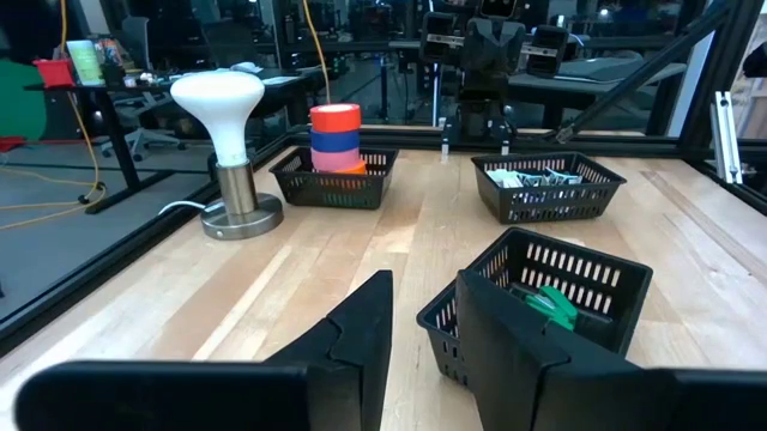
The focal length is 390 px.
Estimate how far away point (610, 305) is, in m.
0.31
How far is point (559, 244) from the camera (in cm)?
32.5
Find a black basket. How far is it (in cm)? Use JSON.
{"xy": [571, 201], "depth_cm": 45.3}
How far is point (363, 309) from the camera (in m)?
0.08
